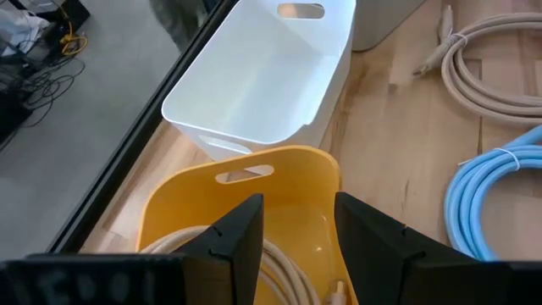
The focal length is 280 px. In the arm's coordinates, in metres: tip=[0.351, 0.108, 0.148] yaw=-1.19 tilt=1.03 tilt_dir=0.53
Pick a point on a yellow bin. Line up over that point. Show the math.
Yellow bin: at (253, 183)
Spot straight below the gripper: (328, 284)
Error right in the picture ≈ -0.049 m
Error up in the picture ≈ 0.070 m
Picture right, in the arm's axes = (cos(yaw), sin(yaw)) = (cos(-1.19), sin(-1.19)) = (0.372, -0.928)
Picture up, in the arm's axes = (-sin(yaw), cos(yaw)) = (0.928, 0.372)
Move = error right × picture right + error up × picture up = -0.049 × (0.372, -0.928) + 0.070 × (0.928, 0.372) = (0.047, 0.072) m
Goal = tip + move = (0.351, 0.108) + (0.047, 0.072) = (0.398, 0.180) m
Length of the move = √(0.047² + 0.072²) = 0.086 m
Already lined up (within 0.02 m)? 0.086 ≥ 0.02, so no
